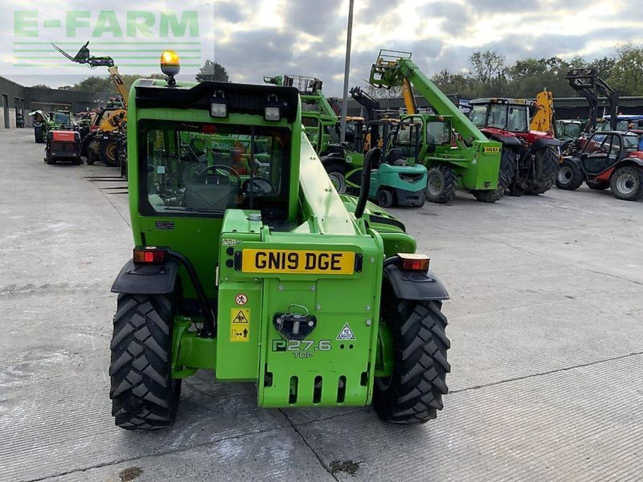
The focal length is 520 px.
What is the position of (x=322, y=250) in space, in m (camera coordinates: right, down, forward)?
(0.00, 0.05, 2.62)

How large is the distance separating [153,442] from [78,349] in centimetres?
150

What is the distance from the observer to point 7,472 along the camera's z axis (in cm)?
266

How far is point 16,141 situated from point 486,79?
49.6m

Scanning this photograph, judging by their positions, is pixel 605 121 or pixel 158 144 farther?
pixel 605 121

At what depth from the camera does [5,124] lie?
48.5m

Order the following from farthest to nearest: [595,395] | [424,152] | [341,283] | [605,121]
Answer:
[605,121], [424,152], [595,395], [341,283]

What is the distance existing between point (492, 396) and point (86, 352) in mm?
3085

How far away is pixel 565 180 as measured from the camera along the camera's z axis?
17359mm

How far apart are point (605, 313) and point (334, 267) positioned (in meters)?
4.21

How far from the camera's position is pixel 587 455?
309cm

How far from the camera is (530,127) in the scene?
643 inches

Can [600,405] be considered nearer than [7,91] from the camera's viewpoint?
Yes

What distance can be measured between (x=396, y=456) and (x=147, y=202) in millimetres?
2157

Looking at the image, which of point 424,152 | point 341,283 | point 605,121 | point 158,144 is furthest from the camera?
point 605,121

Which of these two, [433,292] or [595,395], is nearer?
[433,292]

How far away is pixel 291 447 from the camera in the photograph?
298 cm

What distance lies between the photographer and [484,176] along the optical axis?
12.9m

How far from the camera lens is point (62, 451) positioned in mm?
2848

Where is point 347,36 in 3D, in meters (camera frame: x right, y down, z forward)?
(0.72, -5.61, 14.17)

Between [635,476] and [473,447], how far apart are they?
0.88 meters

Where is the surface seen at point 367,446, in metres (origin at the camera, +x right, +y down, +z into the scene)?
(0.27, 1.21, 3.04)

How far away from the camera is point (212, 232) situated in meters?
3.42
